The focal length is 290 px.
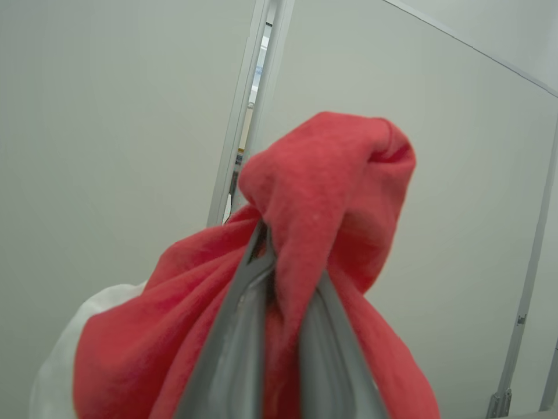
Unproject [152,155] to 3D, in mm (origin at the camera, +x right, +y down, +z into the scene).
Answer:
(-237, -100, 535)

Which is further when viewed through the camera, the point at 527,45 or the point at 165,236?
the point at 527,45

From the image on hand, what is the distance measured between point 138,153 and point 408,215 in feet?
2.08

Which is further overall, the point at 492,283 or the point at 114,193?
the point at 492,283

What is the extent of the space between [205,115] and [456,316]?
0.87 meters

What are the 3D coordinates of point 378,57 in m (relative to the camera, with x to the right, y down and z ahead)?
(0.232, -0.356, 0.658)

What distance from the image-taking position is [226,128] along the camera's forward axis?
22.77 inches

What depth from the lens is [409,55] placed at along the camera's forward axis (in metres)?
0.68

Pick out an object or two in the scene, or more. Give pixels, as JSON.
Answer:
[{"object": "red jersey", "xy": [322, 174]}]

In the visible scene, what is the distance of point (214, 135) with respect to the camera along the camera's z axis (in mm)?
571

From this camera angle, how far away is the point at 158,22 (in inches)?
20.26

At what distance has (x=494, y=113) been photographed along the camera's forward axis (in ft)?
2.56

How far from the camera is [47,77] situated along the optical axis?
1.524 feet

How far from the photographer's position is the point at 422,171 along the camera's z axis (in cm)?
72.5

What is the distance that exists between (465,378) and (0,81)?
52.65 inches

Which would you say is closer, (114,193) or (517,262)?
(114,193)

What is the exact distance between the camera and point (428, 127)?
0.72 m

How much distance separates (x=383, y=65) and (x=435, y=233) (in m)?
0.45
